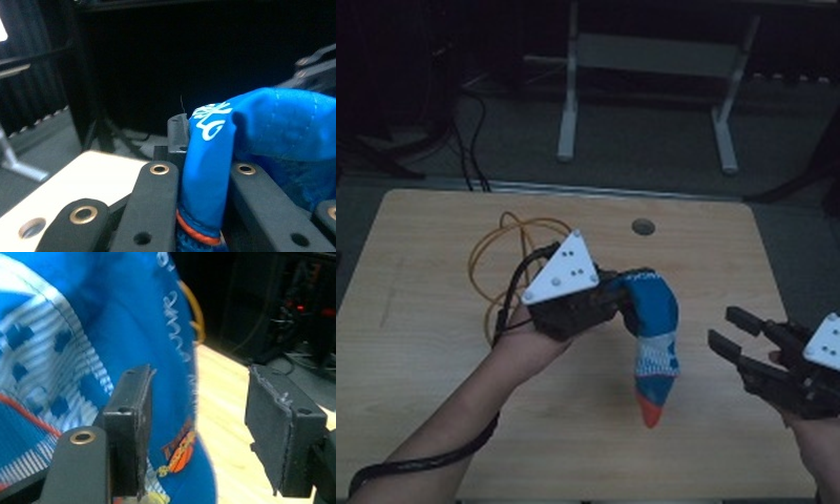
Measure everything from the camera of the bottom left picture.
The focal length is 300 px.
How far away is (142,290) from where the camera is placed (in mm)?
133

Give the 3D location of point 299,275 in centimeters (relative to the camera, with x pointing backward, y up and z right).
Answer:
(-196.1, 68.0, 87.5)

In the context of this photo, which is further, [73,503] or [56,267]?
[56,267]

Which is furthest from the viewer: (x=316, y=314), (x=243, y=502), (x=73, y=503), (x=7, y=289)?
(x=316, y=314)

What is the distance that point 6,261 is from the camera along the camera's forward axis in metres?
0.109

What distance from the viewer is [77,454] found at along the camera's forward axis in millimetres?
63

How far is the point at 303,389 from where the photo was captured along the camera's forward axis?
1759mm

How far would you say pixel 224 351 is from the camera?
185.0 centimetres

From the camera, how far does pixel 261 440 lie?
96 mm

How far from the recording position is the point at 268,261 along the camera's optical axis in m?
1.423

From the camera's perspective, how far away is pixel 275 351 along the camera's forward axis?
1970 mm

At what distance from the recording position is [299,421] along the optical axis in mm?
74

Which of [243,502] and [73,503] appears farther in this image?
[243,502]

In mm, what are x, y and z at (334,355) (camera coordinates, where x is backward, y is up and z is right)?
(-1935, 149, 1089)

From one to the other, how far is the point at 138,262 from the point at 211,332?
5.529 feet

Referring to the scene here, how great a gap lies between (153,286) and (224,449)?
14.52 inches

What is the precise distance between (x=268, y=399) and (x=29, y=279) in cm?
9.3

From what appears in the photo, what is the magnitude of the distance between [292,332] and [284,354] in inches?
6.65

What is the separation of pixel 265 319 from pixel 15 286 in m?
1.623

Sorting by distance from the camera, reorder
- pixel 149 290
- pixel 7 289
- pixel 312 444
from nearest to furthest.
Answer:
pixel 312 444, pixel 7 289, pixel 149 290

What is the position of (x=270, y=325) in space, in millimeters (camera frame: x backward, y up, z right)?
(-1727, 308, 600)

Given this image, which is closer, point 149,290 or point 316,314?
point 149,290

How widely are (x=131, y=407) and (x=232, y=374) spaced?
598mm
